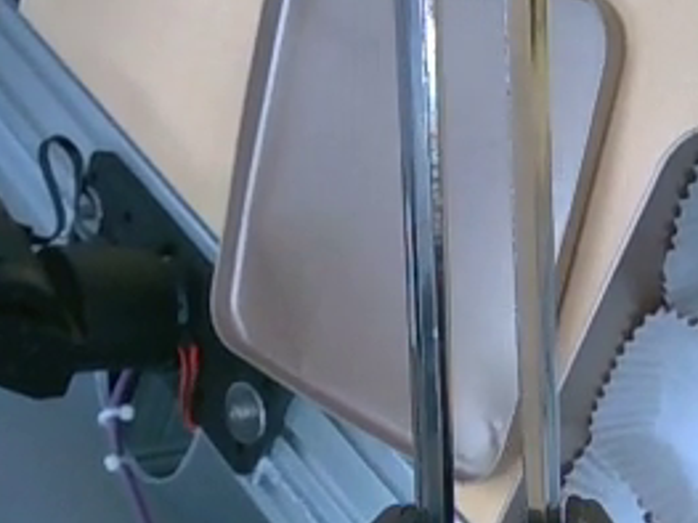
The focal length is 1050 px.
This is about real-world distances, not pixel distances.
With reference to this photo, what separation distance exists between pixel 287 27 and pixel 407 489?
0.697 feet

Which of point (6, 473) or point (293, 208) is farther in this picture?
point (6, 473)

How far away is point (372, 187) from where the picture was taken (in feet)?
1.482

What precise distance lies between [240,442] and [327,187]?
0.138 meters

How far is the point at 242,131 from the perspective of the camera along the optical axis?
508 mm

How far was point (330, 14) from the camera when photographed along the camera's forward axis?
47.2cm

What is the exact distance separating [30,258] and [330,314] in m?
0.129

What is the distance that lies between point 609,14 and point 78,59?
374 millimetres

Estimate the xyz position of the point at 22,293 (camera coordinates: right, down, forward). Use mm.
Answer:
(-133, 15, 466)

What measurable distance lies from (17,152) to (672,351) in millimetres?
498

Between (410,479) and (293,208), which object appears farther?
(293,208)

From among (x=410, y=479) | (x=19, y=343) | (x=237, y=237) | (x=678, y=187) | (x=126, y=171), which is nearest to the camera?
(x=678, y=187)

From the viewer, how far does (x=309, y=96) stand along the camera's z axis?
484 millimetres

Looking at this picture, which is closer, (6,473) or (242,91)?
(242,91)

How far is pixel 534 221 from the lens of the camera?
125 millimetres

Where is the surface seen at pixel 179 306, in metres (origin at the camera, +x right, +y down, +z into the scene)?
(-0.083, 0.024, 0.545)

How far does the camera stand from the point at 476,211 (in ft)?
1.326

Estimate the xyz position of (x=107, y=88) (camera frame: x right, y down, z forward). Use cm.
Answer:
(-12.9, -9.2, 61.9)

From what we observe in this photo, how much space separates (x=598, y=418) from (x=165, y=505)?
0.329 metres

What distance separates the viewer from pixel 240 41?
1.726 ft

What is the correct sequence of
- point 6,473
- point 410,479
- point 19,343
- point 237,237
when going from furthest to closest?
point 6,473 > point 237,237 > point 19,343 > point 410,479

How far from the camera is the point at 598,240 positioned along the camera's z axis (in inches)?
14.34

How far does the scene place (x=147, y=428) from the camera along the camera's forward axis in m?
0.601
